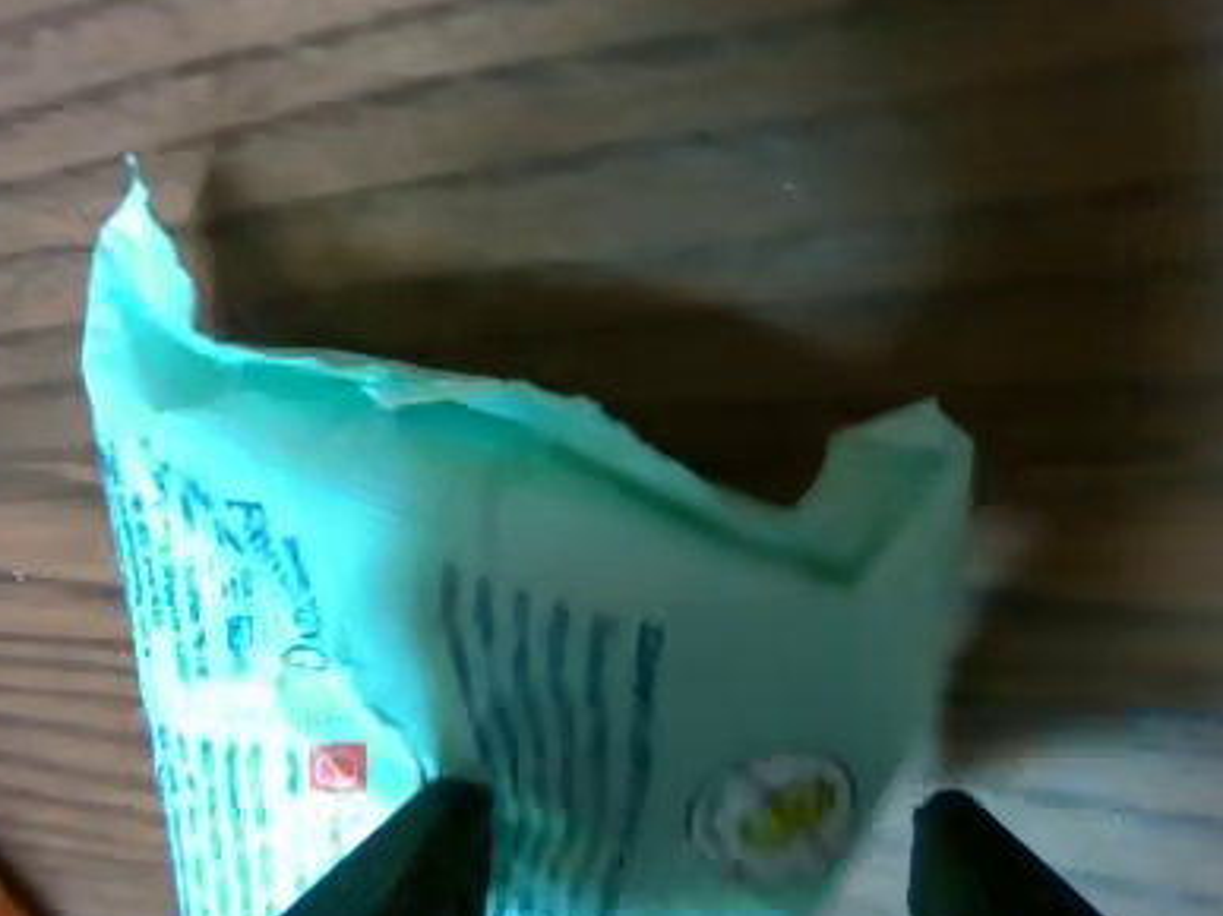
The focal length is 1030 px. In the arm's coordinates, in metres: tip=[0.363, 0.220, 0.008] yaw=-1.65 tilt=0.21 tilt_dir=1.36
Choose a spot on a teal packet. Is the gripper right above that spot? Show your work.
Teal packet: pixel (535, 671)
Where the gripper would land: (740, 740)
Offset right in the picture ≈ -0.014 m
Offset up in the picture ≈ 0.018 m
Picture right, in the arm's axes = (cos(yaw), sin(yaw)) = (cos(-1.65), sin(-1.65)) = (-0.079, -0.997)
Picture up, in the arm's axes = (-sin(yaw), cos(yaw)) = (0.997, -0.079)
Move = offset right * picture right + offset up * picture up = -0.014 * (-0.079, -0.997) + 0.018 * (0.997, -0.079) = (0.019, 0.013) m
New position = tip + move = (0.363, 0.220) + (0.019, 0.013) = (0.382, 0.233) m
Length of the move = sqrt(0.019^2 + 0.013^2) = 0.023 m
Lined up (within 0.02 m)? 0.023 >= 0.02, so no
